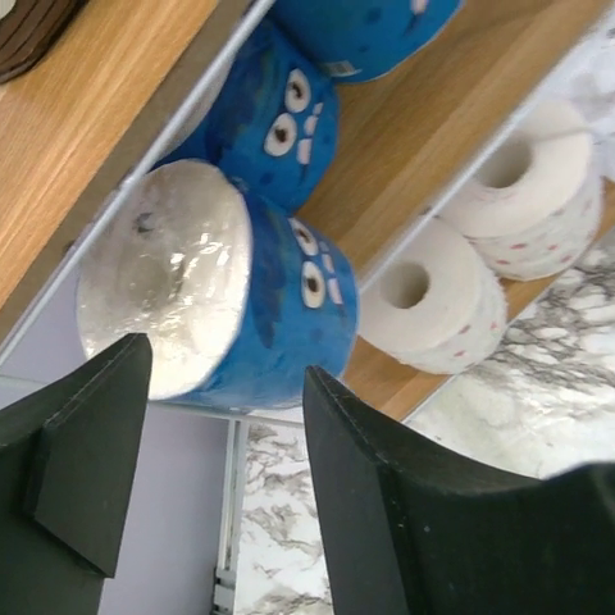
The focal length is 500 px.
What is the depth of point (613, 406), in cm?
39.5
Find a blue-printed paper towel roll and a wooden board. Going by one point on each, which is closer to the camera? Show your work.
Blue-printed paper towel roll: pixel (241, 297), depth ≈ 19.0 cm
Wooden board: pixel (392, 387), depth ≈ 49.1 cm
Compare the depths: 19.0 < 49.1
Answer: blue-printed paper towel roll
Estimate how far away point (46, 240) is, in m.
0.163
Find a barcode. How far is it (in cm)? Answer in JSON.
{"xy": [338, 69], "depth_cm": 29.2}
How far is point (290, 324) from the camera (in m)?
0.214
